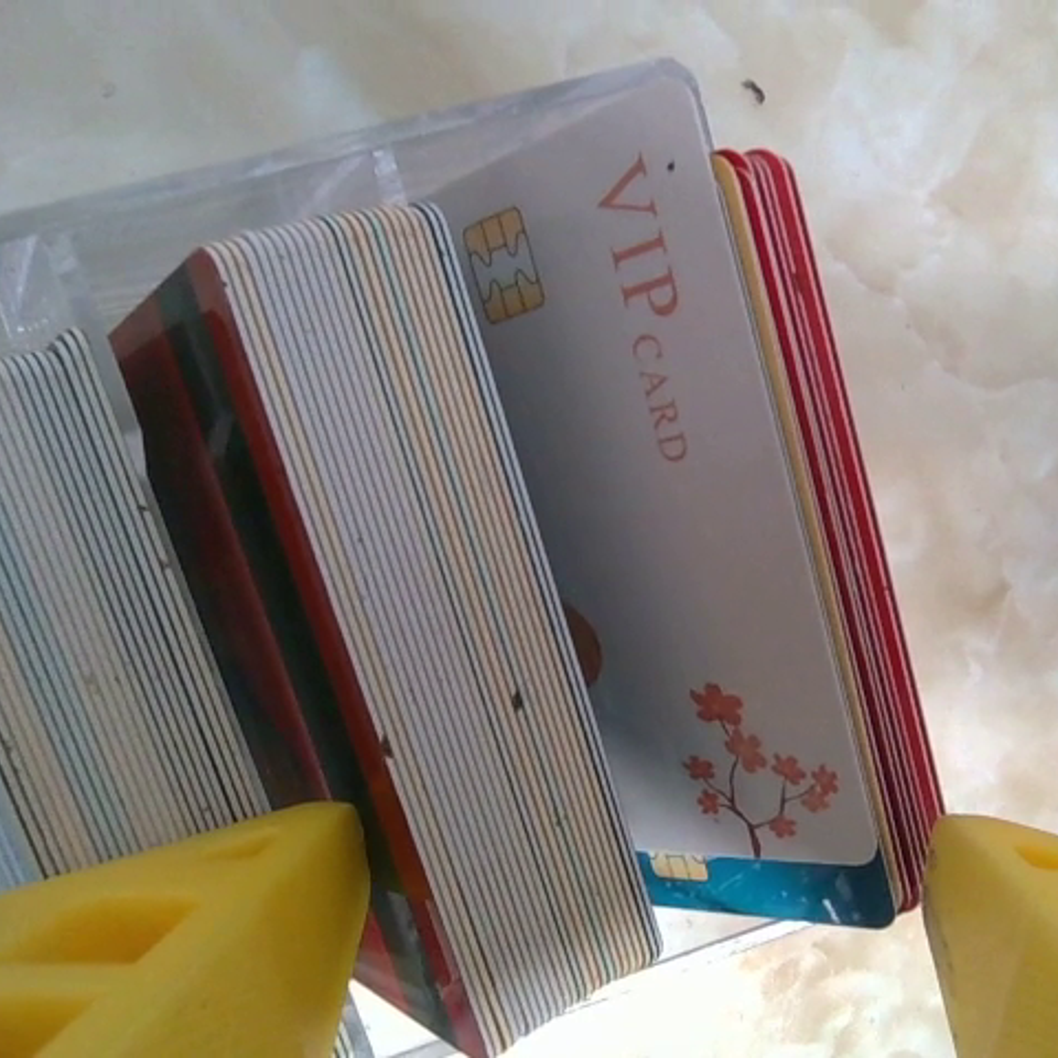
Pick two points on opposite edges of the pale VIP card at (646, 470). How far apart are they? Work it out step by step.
Physical span ≈ 8.2 cm
Edge pixels: (560, 131), (744, 855)
Span in the image = √((744 − 560)² + (855 − 131)²) = 747 px
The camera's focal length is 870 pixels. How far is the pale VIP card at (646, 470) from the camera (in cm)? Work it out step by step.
Depth = focal length × physical span ÷ span in the image = 870 × 8.2 ÷ 747 = 9.6 cm
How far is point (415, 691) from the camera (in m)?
0.080
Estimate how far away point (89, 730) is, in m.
0.079
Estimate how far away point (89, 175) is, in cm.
13.0
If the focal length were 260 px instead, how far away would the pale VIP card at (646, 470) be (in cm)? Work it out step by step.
Depth = focal length × physical span ÷ span in the image = 260 × 8.2 ÷ 747 = 2.9 cm
